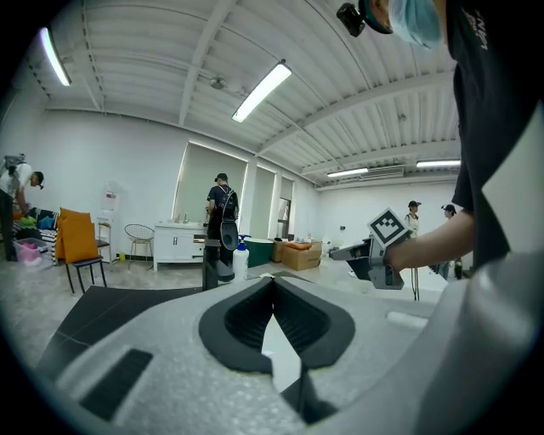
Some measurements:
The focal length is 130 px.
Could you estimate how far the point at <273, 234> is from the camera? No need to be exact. Somewhere near 3.9 meters.
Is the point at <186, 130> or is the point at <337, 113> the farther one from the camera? I'd go with the point at <186, 130>.
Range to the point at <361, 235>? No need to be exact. The depth is 3.8 meters.
